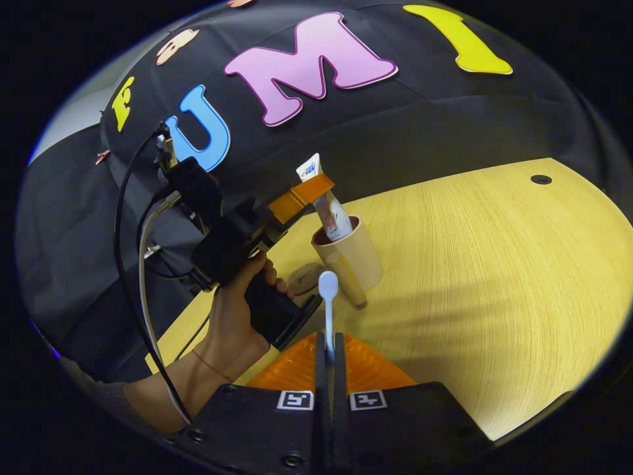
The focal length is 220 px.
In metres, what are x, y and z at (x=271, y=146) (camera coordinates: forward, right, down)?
(0.517, -0.123, -0.275)

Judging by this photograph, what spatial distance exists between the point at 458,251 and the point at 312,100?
453mm

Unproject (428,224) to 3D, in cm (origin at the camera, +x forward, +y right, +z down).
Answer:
(33.9, 19.6, -2.7)

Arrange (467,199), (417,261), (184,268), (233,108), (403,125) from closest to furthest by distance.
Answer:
1. (417,261)
2. (467,199)
3. (403,125)
4. (233,108)
5. (184,268)

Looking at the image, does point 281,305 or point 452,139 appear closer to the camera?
point 281,305

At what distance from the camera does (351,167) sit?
1.690 ft

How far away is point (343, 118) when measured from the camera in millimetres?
412

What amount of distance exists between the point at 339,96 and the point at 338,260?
0.407 m

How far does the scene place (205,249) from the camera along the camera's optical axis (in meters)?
0.161

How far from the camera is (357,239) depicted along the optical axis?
0.258 m

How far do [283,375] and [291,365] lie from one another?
0.41 inches

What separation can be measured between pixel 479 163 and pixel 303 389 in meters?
0.579

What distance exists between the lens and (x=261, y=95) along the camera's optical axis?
40.1cm

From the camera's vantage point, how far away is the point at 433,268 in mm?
254

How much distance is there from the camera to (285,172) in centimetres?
57.5

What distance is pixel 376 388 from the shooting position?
0.224 ft

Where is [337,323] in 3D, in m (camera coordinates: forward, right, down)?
(0.261, 0.027, 0.129)

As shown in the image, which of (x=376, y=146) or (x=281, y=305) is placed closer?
(x=281, y=305)

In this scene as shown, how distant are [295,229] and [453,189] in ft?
1.572

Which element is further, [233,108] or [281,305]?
[233,108]

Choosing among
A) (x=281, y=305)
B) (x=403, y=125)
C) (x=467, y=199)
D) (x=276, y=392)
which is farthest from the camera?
(x=403, y=125)

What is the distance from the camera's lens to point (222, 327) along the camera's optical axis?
0.171 m

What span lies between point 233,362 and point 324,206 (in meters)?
0.225
